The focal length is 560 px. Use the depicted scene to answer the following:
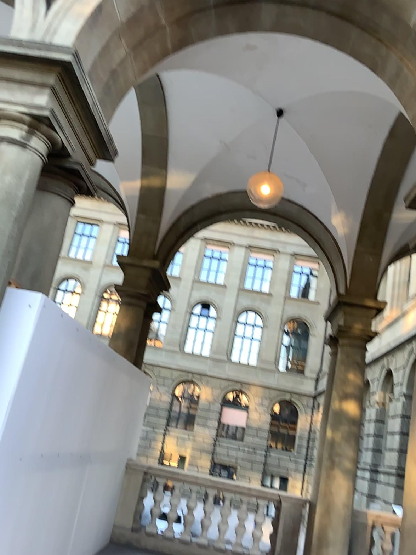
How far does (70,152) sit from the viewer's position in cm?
382

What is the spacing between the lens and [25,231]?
3706 mm

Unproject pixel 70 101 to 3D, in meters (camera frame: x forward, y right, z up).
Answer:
(3.70, -0.91, 1.17)

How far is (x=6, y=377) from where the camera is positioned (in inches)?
130

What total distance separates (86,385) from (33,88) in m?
2.50

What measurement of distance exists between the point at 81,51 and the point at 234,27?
4.80ft

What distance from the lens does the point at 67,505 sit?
16.3ft

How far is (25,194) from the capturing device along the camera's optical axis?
11.5 ft

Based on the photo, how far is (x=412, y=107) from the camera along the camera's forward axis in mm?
4267

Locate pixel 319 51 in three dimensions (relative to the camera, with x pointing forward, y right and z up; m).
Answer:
(4.66, 0.95, 1.91)

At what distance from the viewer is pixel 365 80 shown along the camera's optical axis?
4.65 metres

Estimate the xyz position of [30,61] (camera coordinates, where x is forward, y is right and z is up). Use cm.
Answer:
(354, -113, 137)

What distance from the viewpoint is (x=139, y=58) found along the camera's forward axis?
4493 millimetres

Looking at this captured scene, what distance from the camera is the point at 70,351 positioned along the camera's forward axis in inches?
170
